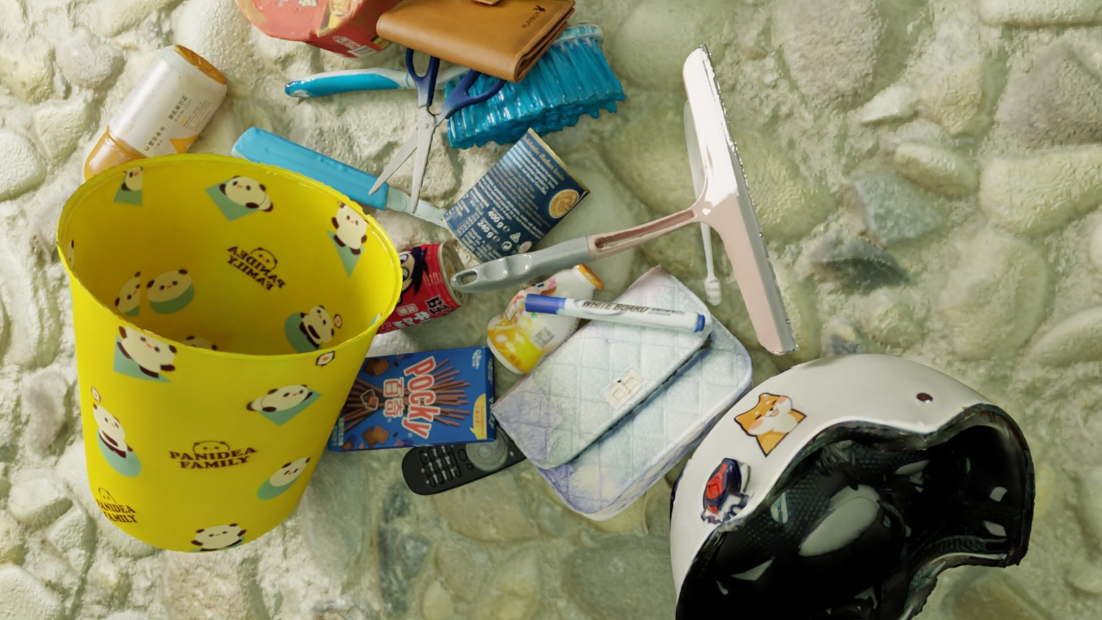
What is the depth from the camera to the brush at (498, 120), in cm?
70.9
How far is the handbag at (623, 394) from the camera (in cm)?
64.4
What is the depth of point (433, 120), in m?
0.668
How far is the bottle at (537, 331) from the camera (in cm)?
68.7
